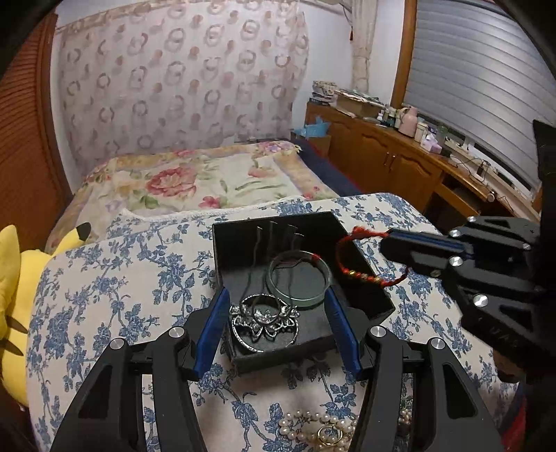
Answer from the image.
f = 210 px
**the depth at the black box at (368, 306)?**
~17.6 centimeters

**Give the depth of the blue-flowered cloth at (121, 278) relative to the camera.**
~19.7 centimeters

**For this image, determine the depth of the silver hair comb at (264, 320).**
~18.1 centimeters

